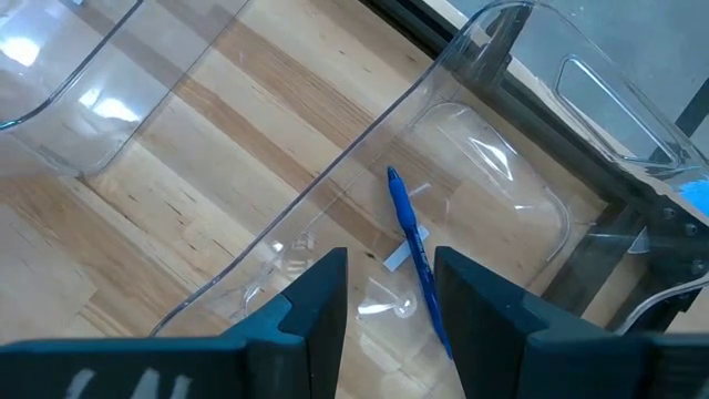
pixel (442, 263) to pixel (553, 229) dist (cm) ... 21.6
the blue pen near (412, 246) range from camera (cm) ... 25.6
pixel (603, 151) compared to pixel (199, 62), nearer ... pixel (603, 151)
proximity winner pixel (553, 229) vs pixel (442, 263) ... pixel (442, 263)
depth to pixel (283, 284) (cm) ... 25.7
true distance the blue pen near (412, 246) to pixel (535, 255) (cm) ... 9.8
lens-to-pixel (535, 255) distance (cm) ... 27.1
